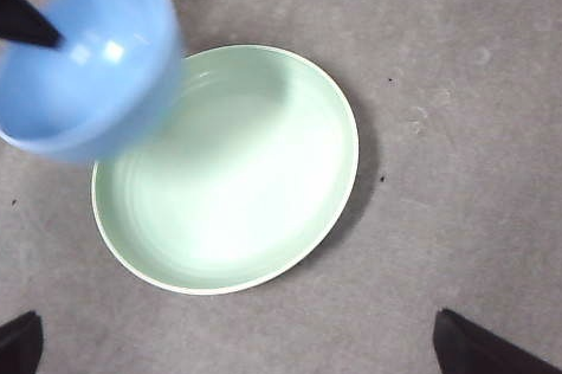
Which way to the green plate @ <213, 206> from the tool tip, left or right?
Left
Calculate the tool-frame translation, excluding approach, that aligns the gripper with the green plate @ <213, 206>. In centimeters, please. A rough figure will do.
Left 2 cm, down 7 cm
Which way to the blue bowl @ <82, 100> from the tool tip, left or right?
Left
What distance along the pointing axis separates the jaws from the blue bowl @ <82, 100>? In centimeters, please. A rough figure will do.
~30 cm
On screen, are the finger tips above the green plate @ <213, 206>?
No
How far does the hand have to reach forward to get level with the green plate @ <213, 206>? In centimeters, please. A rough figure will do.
~26 cm
